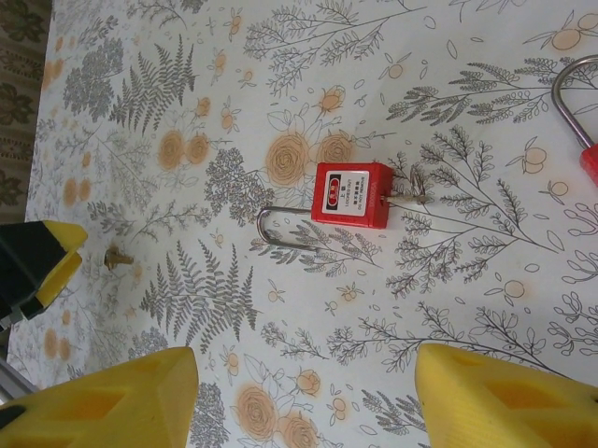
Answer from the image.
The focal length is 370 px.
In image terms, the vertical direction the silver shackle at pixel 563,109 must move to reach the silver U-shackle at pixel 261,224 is down.
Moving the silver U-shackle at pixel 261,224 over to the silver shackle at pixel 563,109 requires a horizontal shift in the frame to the right.
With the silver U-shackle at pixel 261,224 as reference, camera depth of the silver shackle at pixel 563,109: closer.
